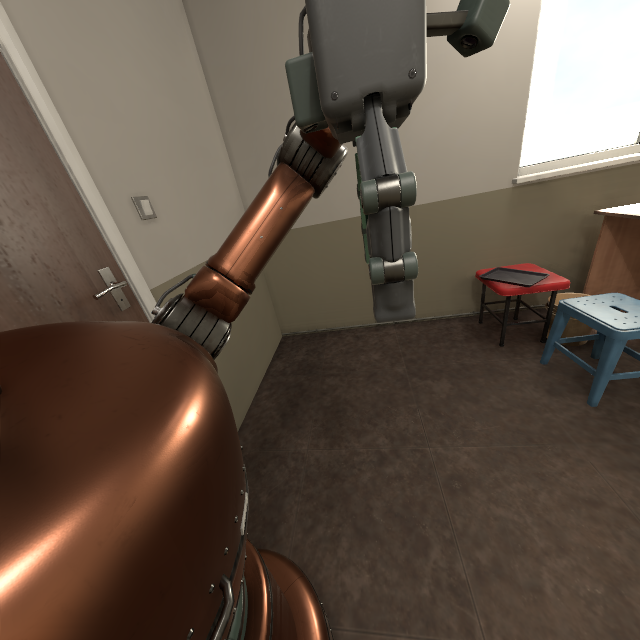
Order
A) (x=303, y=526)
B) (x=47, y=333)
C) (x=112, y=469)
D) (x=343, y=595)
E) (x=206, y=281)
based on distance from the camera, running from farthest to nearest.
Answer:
1. (x=303, y=526)
2. (x=343, y=595)
3. (x=206, y=281)
4. (x=47, y=333)
5. (x=112, y=469)

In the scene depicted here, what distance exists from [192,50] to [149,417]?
222.4 centimetres

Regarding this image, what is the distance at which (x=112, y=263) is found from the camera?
88.8cm

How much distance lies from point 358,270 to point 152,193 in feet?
4.736

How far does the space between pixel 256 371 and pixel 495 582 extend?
5.023 ft

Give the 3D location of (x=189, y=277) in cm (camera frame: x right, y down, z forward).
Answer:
(-21.9, -7.1, 43.0)

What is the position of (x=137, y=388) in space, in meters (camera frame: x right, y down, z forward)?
(-0.170, 0.064, 0.239)

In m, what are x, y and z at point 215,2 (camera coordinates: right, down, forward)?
(-0.598, -1.816, 1.467)

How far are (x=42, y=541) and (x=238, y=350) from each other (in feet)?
5.090

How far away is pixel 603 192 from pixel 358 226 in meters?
1.585

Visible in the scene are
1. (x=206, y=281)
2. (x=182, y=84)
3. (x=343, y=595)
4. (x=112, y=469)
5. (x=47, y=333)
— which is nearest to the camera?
(x=112, y=469)

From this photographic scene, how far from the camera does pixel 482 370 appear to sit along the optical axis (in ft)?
5.230

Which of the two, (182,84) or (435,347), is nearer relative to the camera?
(182,84)

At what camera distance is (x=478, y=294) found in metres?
2.077

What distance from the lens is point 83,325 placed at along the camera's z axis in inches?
12.67

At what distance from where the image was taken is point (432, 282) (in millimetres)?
2075

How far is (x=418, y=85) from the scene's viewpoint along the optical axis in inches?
5.50

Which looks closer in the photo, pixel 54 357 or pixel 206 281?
pixel 54 357

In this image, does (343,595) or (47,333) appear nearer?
(47,333)

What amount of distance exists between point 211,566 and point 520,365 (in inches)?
73.96

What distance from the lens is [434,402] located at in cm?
144.8

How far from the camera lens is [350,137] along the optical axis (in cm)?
19.4

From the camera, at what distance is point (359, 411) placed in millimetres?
1493
